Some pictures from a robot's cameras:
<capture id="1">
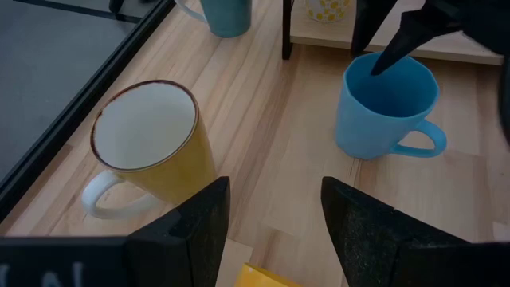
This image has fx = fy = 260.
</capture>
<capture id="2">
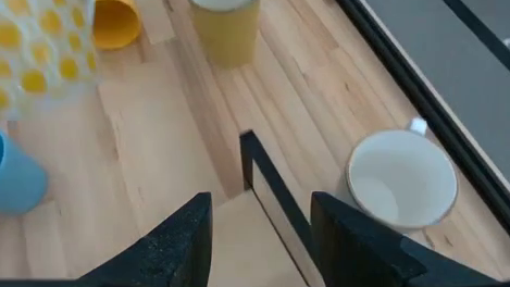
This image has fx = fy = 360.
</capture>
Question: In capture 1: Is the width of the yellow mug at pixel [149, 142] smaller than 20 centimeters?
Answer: yes

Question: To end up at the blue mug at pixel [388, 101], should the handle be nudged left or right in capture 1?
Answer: right

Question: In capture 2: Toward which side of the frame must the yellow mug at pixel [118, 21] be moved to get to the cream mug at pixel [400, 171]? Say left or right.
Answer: right

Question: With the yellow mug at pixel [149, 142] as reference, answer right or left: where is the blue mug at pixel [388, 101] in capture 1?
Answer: right

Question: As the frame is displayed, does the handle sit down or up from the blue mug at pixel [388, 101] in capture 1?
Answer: down

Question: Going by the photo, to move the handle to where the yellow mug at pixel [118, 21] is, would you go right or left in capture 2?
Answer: left

